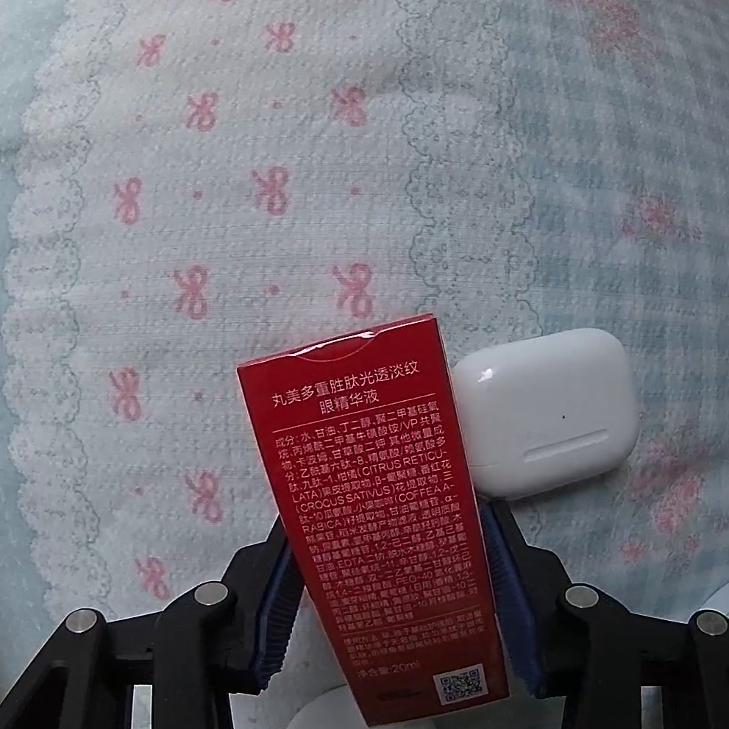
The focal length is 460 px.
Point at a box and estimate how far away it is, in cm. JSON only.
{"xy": [354, 425], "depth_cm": 8.8}
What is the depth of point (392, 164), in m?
0.123
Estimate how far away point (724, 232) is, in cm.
13.5
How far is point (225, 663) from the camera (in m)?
0.062
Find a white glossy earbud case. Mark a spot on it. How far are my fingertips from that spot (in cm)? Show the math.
Where the fingertips would meet: pixel (396, 515), depth: about 13.1 cm
White glossy earbud case: pixel (546, 408), depth: about 11.6 cm
Ahead = object depth - fingertip depth = 11.6 - 13.1 = -1.5 cm
Right of the fingertips: about 4.0 cm
Down from the fingertips: about -3.2 cm
Total distance = sqrt(ahead^2 + right^2 + down^2) = sqrt((-1.5)^2 + 4.0^2 + (-3.2)^2) = 5.3 cm
